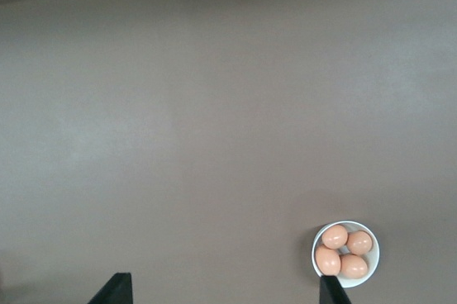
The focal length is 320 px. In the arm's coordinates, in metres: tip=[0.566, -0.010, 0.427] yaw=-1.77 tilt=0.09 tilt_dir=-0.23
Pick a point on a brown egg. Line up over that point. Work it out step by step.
Brown egg: at (355, 268)
Going straight down, the gripper lands at: (241, 193)
Gap right in the image ≈ 0.195 m
Gap up in the image ≈ -0.128 m
Image right, in the arm's axes = (cos(yaw), sin(yaw)) = (cos(-1.77), sin(-1.77)) = (-0.198, -0.980)
Image up, in the arm's axes = (-sin(yaw), cos(yaw)) = (0.980, -0.198)
Move = gap right × image right + gap up × image up = 0.195 × (-0.198, -0.980) + (-0.128) × (0.980, -0.198) = (-0.164, -0.166) m
Target = tip + move = (0.566, -0.010) + (-0.164, -0.166) = (0.402, -0.176) m
Length of the move = √((-0.164)² + (-0.166)²) = 0.233 m
Lined up before moving (within 0.02 m)? 0.233 ≥ 0.02, so no
